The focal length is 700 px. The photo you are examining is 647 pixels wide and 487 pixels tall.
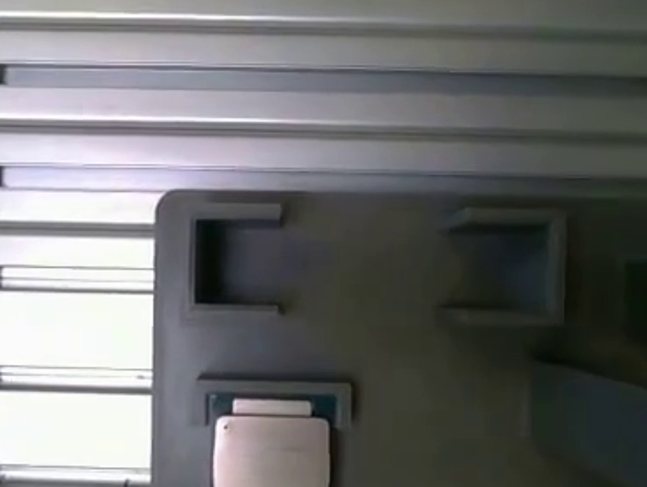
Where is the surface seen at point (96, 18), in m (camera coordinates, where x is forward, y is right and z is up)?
(0.273, -0.089, 0.088)

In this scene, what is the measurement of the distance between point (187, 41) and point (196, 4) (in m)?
0.015

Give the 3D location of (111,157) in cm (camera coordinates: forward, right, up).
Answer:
(27.0, -8.3, 3.3)

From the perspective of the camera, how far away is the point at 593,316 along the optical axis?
10.81 inches

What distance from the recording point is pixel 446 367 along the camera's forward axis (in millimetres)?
269

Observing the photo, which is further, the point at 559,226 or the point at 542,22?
the point at 542,22

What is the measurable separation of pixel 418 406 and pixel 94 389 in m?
0.127

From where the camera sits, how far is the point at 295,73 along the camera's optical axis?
10.94 inches

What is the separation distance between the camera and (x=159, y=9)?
10.81 inches

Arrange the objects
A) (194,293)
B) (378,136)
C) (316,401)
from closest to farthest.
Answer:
(194,293), (316,401), (378,136)

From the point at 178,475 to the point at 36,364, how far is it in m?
0.072

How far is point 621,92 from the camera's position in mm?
287

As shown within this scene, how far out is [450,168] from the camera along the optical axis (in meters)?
0.281

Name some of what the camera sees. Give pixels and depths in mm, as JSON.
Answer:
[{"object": "grey plastic fixture", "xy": [431, 369], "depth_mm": 268}]

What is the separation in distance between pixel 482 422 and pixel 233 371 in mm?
97

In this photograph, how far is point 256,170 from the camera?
27.4 cm

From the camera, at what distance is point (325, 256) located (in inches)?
10.53
